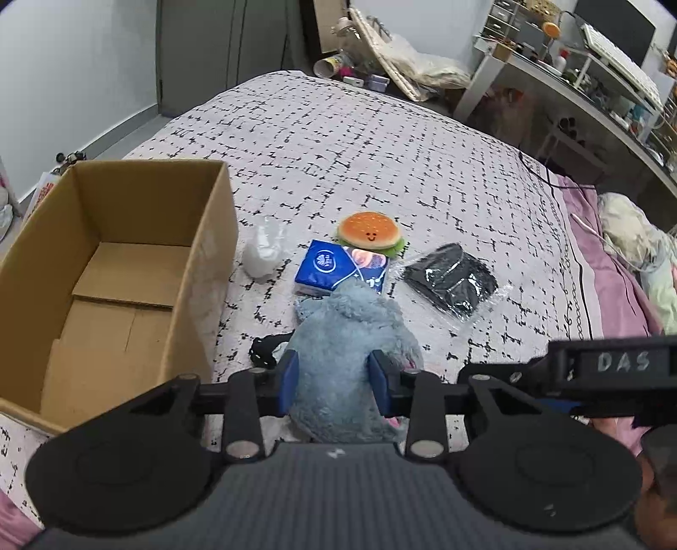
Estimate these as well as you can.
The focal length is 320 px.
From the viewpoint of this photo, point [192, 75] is one hundred fifteen centimetres away.
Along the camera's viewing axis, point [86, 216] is twenty-two centimetres out.
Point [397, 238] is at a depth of twenty-nine centimetres.
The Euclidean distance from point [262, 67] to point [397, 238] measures one hundred twenty-two centimetres.
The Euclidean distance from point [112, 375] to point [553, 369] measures twenty-seven centimetres.
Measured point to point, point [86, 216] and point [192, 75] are one hundred thirty-nine centimetres apart.
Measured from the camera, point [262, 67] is one hundred seven centimetres away.
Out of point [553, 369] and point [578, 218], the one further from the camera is point [578, 218].
